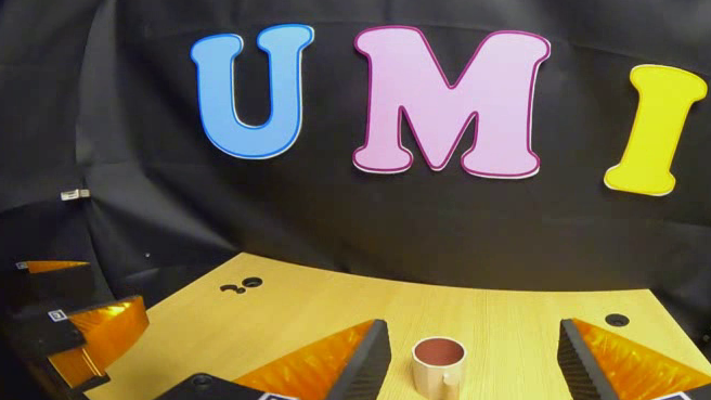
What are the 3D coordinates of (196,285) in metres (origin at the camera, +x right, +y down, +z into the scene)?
(-0.438, 0.254, 0.834)

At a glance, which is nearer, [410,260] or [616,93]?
[616,93]

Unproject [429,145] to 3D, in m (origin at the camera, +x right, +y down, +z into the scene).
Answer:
(0.136, -0.114, 0.632)

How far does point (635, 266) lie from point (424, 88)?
25.03 inches

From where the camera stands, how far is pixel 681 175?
1.526 ft

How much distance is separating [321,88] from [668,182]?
0.737 m

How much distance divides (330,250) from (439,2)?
0.668m

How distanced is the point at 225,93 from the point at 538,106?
0.652 metres

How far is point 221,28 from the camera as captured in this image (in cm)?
66.2

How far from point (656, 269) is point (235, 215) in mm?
1040

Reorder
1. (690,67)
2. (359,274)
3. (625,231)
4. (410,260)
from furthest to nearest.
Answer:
(359,274) > (410,260) > (625,231) > (690,67)

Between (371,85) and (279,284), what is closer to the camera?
(371,85)

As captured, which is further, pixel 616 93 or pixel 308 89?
pixel 308 89

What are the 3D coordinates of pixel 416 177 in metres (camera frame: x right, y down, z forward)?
(0.118, -0.050, 0.670)

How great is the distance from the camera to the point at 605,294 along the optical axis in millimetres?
620

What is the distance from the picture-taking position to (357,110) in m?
0.654

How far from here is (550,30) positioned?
0.486m

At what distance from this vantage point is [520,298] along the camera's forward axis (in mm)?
682

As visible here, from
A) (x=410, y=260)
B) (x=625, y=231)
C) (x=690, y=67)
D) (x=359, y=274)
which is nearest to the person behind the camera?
(x=690, y=67)

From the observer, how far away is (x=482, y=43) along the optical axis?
533mm

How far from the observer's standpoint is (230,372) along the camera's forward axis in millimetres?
540

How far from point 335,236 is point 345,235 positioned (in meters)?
0.028

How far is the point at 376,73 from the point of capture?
61.0cm
